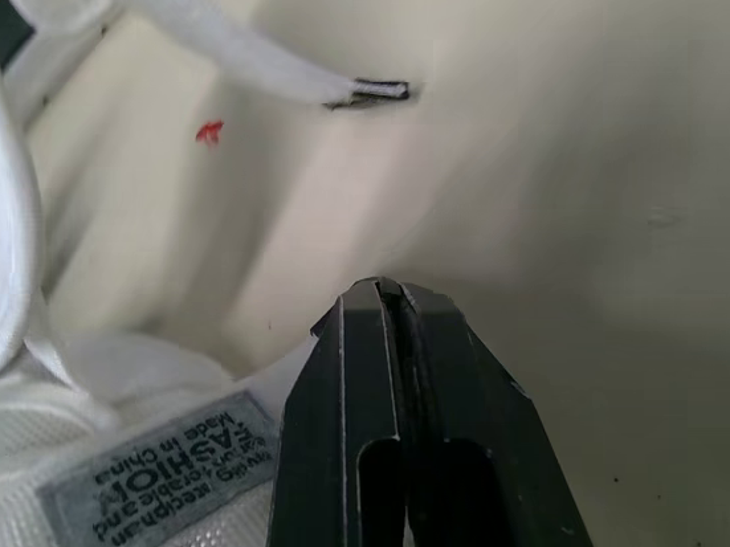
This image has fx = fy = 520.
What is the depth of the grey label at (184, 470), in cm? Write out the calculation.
Real span ≈ 3.6 cm
Edge pixels: (57, 545), (272, 420)
Span in pixels = √((272 - 57)² + (545 - 420)²) = 249 px
Depth = focal length · real span / span in pixels = 520 · 3.6 / 249 = 7.5 cm
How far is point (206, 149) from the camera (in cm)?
17.2
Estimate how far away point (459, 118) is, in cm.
11.6
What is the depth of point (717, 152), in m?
0.09
